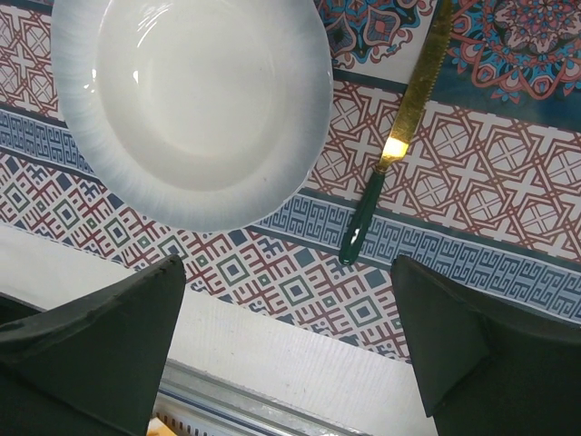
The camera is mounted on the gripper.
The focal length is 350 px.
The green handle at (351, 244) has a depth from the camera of 0.283 m.
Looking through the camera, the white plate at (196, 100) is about 0.270 m away.
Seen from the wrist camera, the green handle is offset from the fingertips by 0.049 m right.
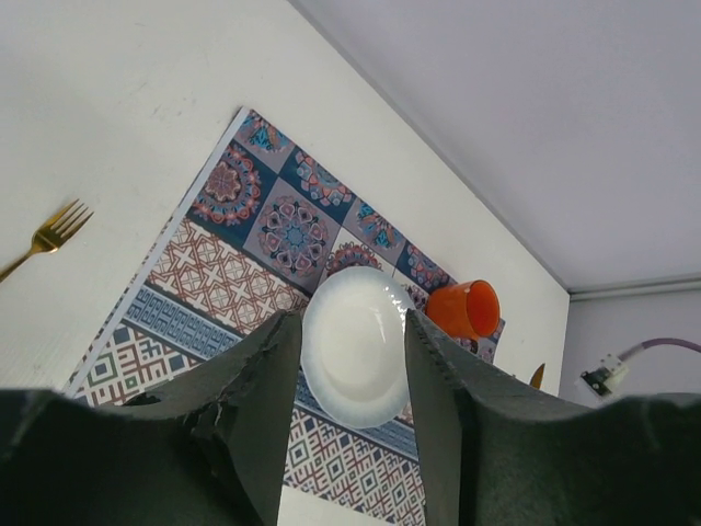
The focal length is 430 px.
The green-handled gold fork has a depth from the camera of 0.404 m.
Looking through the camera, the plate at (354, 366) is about 0.583 m away.
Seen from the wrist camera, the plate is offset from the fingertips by 0.002 m right.
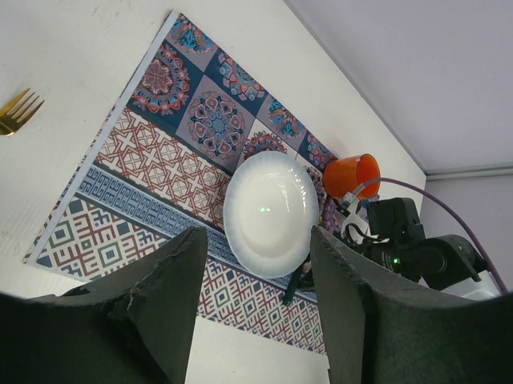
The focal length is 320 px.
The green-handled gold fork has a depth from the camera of 0.338 m.
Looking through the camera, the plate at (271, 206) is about 0.552 m away.
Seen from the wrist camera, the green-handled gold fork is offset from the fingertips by 0.266 m left.
